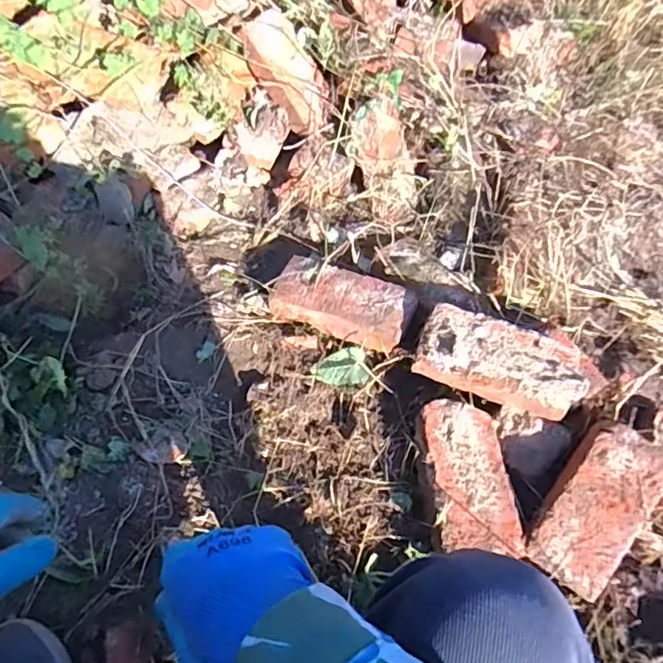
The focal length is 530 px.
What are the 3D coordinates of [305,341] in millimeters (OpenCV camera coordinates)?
(-45, 17, 931)

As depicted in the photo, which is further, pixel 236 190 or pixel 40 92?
pixel 236 190

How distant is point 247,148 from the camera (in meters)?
1.09

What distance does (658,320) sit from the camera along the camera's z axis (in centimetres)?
105.0

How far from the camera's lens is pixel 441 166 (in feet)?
3.71

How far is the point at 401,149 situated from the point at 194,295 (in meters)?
0.52

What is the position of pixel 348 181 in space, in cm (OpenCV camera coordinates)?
(3.5, -31.4, 111.2)

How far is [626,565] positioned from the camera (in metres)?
0.79

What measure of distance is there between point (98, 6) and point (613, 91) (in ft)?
3.71

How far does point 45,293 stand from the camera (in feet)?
3.28

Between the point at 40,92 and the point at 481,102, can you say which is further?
the point at 481,102

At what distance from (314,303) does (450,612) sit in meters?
0.64

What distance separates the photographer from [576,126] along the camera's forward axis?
1.24m

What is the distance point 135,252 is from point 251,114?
0.37 meters

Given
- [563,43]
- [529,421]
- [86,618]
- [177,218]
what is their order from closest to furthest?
[86,618] < [529,421] < [177,218] < [563,43]

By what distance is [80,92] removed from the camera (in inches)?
37.74

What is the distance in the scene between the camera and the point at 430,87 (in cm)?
110.6

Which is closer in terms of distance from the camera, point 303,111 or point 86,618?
point 86,618

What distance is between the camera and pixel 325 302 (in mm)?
903

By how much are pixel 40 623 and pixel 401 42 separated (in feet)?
4.25

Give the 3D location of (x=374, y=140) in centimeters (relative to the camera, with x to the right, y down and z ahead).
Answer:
(8.5, -37.8, 105.4)

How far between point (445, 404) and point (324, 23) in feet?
2.62

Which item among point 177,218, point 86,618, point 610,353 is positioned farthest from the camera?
point 177,218
